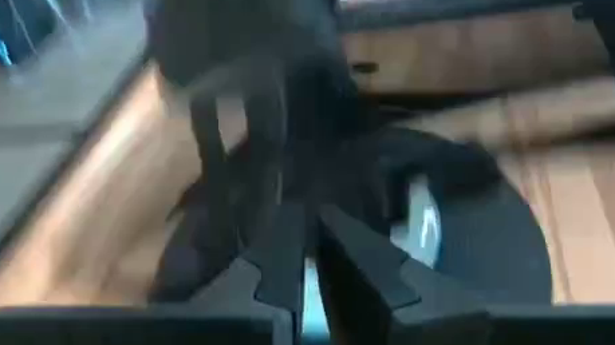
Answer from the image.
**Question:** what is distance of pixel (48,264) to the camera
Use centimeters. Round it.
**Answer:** The camera is 52 centimeters from pixel (48,264).

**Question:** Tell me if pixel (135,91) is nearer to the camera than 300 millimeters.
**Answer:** no

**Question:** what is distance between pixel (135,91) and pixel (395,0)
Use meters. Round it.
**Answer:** Straight line: 0.49 meters.

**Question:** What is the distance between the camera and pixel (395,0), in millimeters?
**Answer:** Approximately 727 millimeters.

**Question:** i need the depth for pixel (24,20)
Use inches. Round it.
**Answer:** It's 128 inches away.

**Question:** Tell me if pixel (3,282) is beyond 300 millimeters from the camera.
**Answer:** yes

